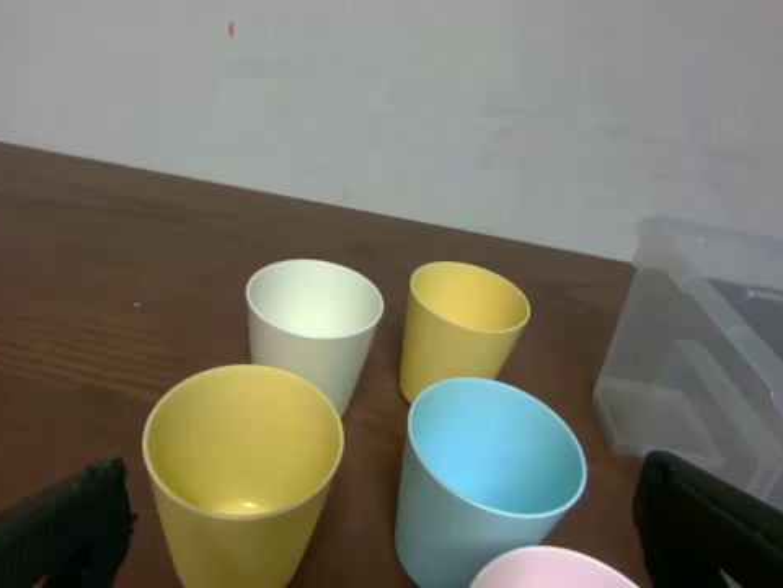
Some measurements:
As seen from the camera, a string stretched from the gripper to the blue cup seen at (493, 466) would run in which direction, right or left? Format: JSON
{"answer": "right"}
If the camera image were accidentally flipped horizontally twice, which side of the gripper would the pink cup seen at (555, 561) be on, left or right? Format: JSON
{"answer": "right"}
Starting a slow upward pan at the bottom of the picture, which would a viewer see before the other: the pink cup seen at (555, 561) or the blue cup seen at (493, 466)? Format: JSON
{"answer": "the pink cup"}
